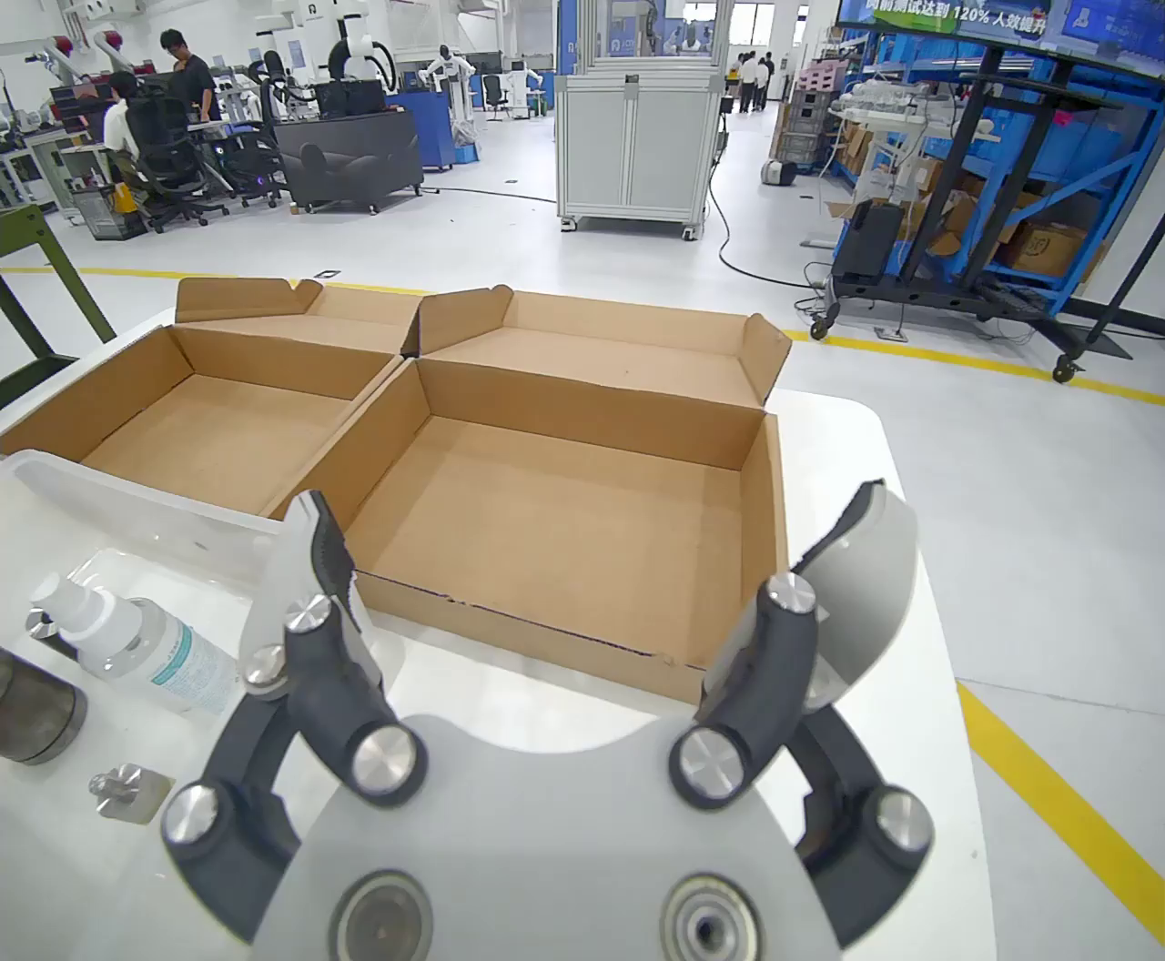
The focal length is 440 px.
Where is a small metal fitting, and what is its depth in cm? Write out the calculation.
Location: (122, 785)
Endpoints: (118, 820), (137, 765)
Size in pixels = sqrt((137 - 118)^2 + (820 - 765)^2) = 58 px
True size ≈ 2.6 cm
Depth = focal length * true size / size in pixels = 440 * 2.6 / 58 = 19.7 cm
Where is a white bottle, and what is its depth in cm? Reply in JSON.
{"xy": [136, 641], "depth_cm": 19.6}
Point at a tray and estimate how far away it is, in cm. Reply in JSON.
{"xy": [136, 511], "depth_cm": 27.8}
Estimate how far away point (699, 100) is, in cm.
213.6
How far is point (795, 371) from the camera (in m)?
1.633
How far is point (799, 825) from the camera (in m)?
0.217
